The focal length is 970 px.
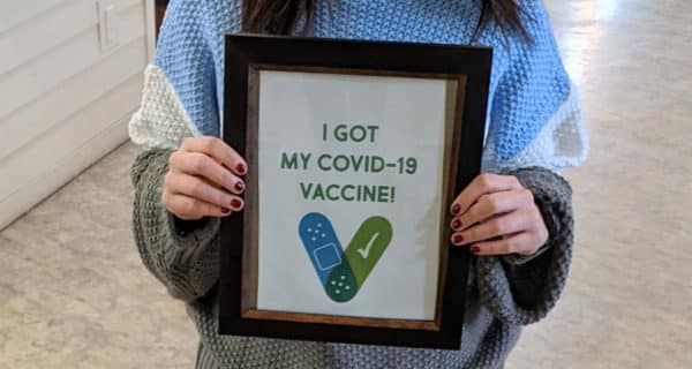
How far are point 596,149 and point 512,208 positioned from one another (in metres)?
1.92

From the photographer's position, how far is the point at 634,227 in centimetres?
221

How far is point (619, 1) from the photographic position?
3973 millimetres

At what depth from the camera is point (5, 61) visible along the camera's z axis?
1910 millimetres

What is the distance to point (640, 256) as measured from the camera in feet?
6.91

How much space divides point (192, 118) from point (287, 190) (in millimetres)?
127

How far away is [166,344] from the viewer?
69.0 inches

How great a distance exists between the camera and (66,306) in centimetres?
182

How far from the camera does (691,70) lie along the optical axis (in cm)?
318

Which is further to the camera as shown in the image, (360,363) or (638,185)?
(638,185)

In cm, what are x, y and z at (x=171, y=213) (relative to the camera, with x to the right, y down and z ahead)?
(-14, 2, 77)

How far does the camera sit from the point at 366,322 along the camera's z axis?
2.47 feet

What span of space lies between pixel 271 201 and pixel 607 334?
1295 mm

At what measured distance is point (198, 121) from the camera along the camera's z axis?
2.64 ft

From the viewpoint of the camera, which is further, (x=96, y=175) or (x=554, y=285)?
(x=96, y=175)

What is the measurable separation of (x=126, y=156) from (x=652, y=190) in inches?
50.4

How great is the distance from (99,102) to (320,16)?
1624mm

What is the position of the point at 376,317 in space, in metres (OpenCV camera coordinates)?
(0.02, 0.10, 0.76)

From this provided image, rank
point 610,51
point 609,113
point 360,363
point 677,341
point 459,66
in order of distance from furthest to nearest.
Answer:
1. point 610,51
2. point 609,113
3. point 677,341
4. point 360,363
5. point 459,66

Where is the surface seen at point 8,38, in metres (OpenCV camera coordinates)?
(-0.67, -0.29, 1.92)

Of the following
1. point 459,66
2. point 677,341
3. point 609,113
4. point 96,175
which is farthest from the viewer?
point 609,113

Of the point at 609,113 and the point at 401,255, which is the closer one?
the point at 401,255

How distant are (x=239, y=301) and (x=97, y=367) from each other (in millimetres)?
1029
